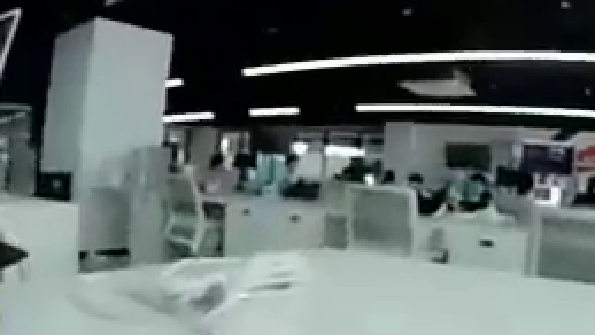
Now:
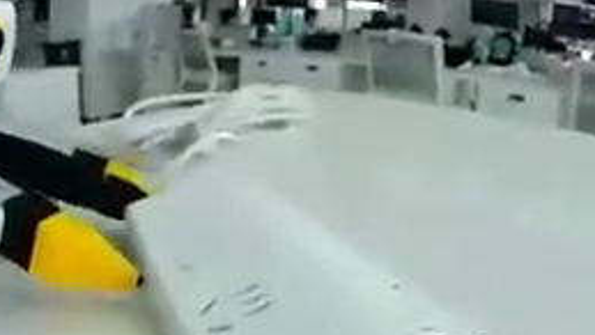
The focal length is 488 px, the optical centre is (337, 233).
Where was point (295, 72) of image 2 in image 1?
[278, 222]
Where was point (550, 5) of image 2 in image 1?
[520, 145]
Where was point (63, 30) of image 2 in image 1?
[55, 161]
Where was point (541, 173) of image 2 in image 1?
[491, 317]
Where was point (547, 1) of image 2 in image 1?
[518, 140]
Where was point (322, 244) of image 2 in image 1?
out of view
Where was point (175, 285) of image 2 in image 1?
out of view
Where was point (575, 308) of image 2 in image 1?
out of view
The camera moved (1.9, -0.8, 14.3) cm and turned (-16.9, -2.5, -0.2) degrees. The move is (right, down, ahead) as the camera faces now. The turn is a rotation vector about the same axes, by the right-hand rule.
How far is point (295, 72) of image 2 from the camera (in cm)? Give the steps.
Same point in image 1: (278, 222)
Lens distortion: too large to triangulate
Estimated depth ≈ 282.2 cm
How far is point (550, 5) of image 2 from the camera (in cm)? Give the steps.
Same point in image 1: (520, 145)
Lens distortion: too large to triangulate
Estimated depth ≈ 432.3 cm
